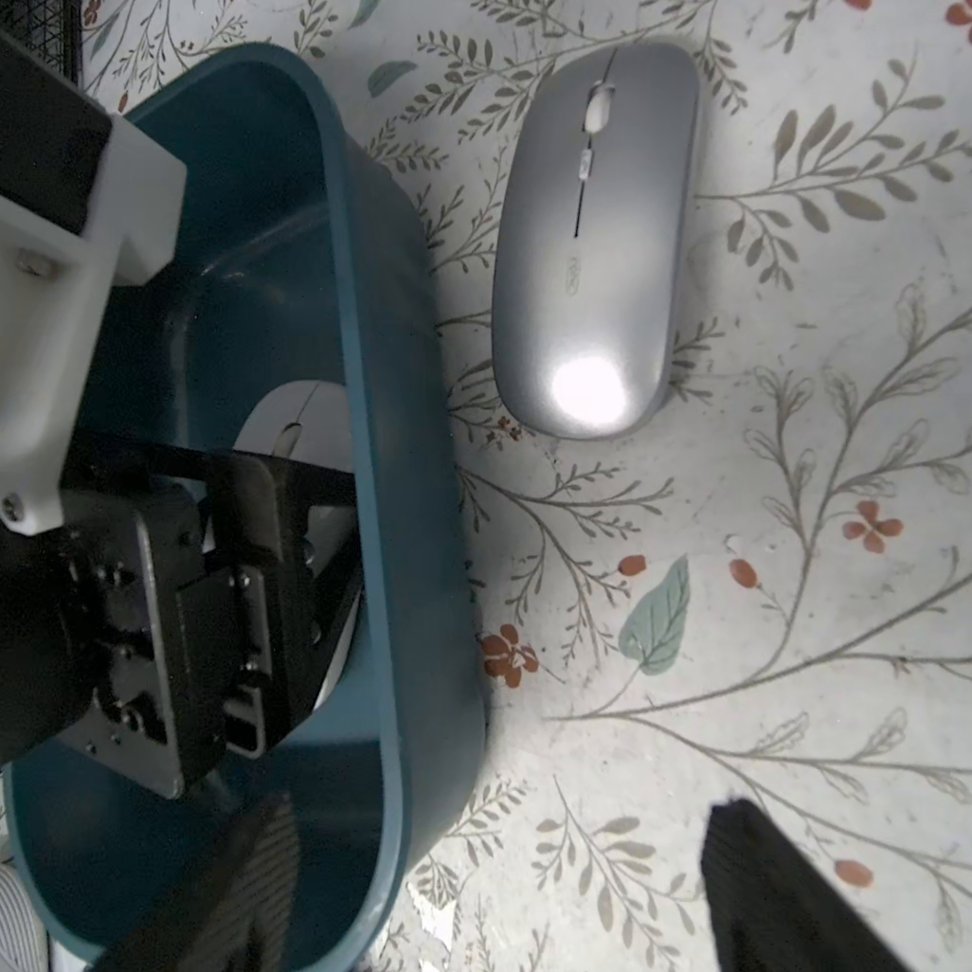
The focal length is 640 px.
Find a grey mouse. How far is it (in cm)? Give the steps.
Location: (603, 158)
Edges: (499, 227), (680, 249)
Apparent size = sqrt((680 - 499)^2 + (249 - 227)^2) = 182 px
Physical size: about 5.5 cm
Distance from the camera = focal length * physical size / apparent size = 640 * 5.5 / 182 = 19.3 cm
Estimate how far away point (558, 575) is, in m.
0.201
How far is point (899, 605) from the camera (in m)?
0.159
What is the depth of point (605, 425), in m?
0.185
